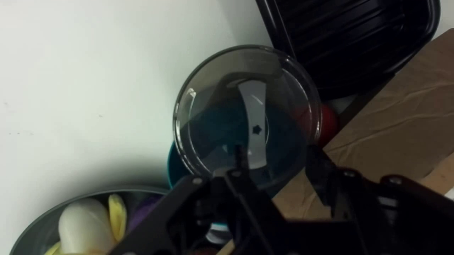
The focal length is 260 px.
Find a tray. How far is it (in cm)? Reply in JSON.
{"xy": [349, 42], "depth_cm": 26.3}
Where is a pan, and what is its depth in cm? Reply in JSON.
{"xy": [42, 226], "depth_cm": 25.7}
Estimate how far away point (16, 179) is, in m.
0.27
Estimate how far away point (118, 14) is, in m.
0.23
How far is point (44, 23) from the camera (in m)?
0.22
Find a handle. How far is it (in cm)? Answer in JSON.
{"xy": [255, 124], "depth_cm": 17.9}
